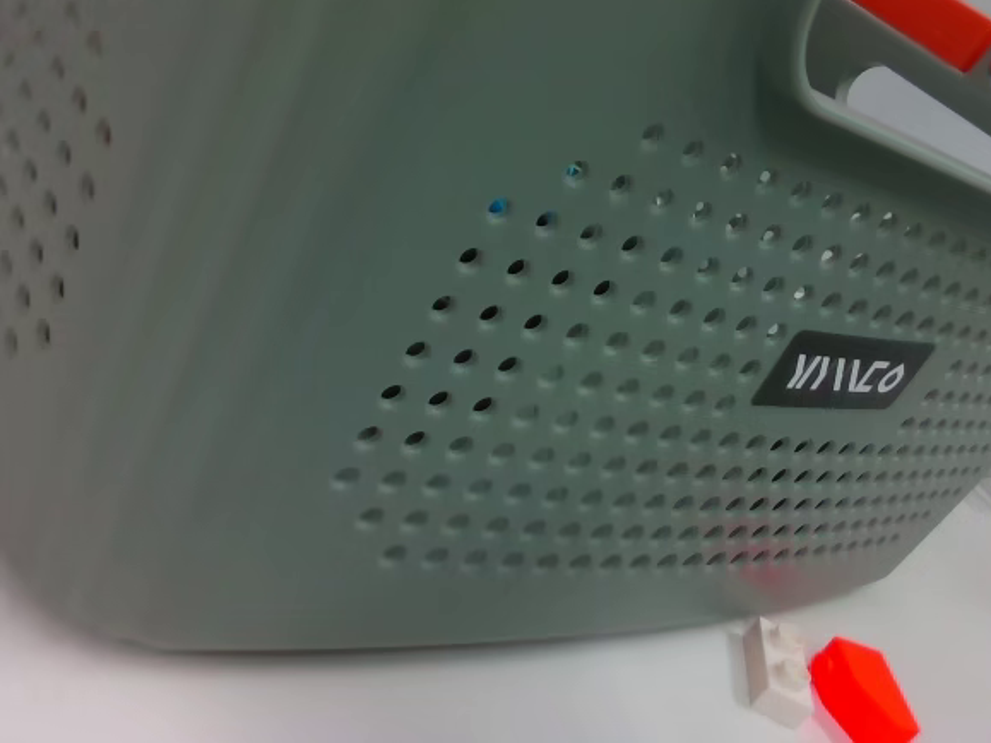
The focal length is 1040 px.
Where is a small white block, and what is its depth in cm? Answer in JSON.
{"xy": [772, 671], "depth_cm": 30.7}
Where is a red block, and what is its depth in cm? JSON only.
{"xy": [863, 697], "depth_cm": 31.5}
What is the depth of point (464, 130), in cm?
15.7
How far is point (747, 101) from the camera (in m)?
0.176
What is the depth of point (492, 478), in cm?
21.3
